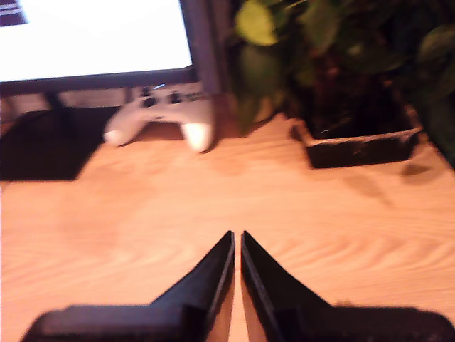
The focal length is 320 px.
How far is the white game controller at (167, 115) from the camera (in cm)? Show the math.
Actual size: about 14.7 cm
Endpoints: (118, 111), (215, 119)
Size in pixels = sqrt((215 - 118)^2 + (119 - 111)^2) = 97 px
Distance from the camera = focal length * actual size / size in pixels = 320 * 14.7 / 97 = 48.5 cm
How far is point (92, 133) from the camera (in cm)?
50.1
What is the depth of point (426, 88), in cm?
38.3
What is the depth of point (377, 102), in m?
0.424
